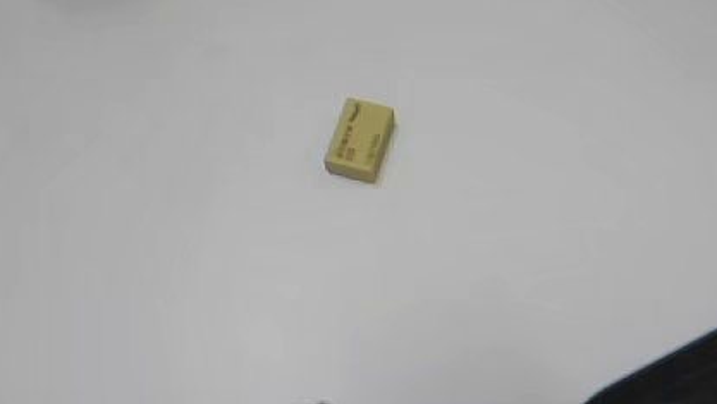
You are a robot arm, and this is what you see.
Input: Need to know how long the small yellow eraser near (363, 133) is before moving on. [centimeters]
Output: 3.3cm, roughly.
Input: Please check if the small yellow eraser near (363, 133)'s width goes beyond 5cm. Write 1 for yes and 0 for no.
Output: 0
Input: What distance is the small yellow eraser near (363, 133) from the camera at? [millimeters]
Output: About 353mm from the camera.
